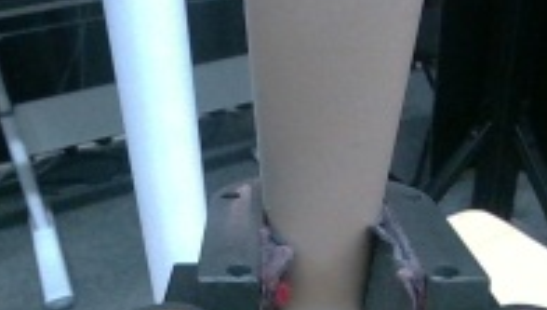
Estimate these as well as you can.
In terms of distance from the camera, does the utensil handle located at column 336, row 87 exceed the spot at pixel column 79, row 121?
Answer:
nope
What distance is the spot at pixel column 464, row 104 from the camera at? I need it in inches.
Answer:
Seen from the camera, the spot at pixel column 464, row 104 lies at a depth of 65.1 inches.
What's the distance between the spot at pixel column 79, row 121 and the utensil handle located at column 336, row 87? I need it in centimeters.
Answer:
The distance of the spot at pixel column 79, row 121 from the utensil handle located at column 336, row 87 is about 166.8 centimeters.
